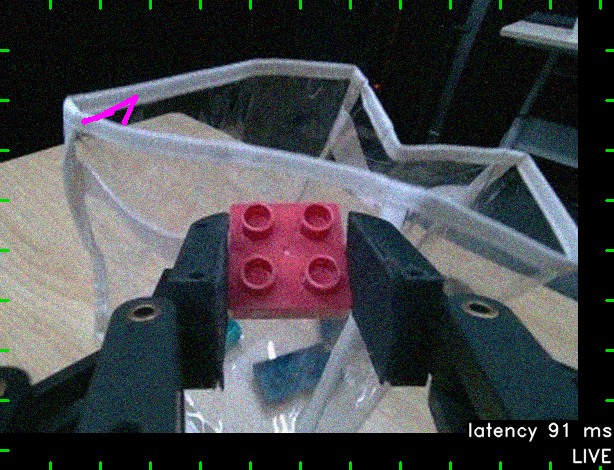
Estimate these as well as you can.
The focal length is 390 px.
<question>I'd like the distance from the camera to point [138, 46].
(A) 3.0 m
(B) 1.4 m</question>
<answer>B</answer>
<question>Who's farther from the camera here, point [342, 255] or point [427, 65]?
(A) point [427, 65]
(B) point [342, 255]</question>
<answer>A</answer>
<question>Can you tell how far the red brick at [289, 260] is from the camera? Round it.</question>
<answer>0.1 m</answer>
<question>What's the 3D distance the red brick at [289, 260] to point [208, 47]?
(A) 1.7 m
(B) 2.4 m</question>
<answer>A</answer>
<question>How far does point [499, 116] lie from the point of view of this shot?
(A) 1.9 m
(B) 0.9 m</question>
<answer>A</answer>
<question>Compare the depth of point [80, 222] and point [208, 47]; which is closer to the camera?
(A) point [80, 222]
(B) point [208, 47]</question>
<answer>A</answer>
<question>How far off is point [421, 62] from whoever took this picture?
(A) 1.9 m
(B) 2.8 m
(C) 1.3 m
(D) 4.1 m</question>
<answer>A</answer>
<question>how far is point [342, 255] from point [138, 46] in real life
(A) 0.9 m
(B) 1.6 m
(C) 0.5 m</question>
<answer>B</answer>
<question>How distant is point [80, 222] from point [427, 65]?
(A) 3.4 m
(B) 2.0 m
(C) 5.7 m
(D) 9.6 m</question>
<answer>B</answer>
